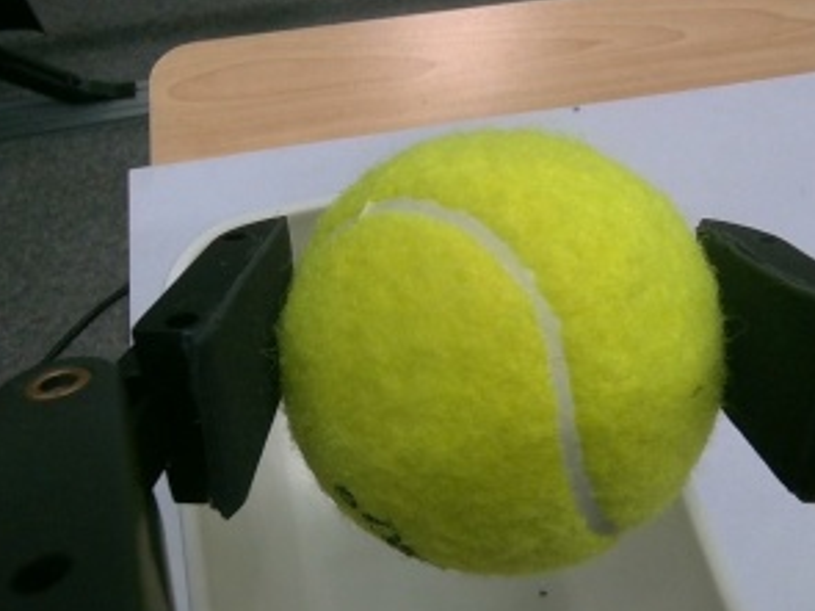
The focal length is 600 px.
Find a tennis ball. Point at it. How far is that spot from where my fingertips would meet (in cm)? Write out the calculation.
Where the fingertips would meet: pixel (479, 286), depth ≈ 10.8 cm
Tennis ball: pixel (498, 327), depth ≈ 7.5 cm
Forward = object depth - fingertip depth = 7.5 - 10.8 = -3.3 cm
Right of the fingertips ≈ 0.1 cm
Down from the fingertips ≈ 0.7 cm
Total distance = √(forward² + right² + down²) = √((-3.3)² + 0.1² + 0.7²) = 3.4 cm
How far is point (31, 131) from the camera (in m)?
1.125
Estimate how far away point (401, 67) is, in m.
0.324
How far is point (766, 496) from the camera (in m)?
0.212
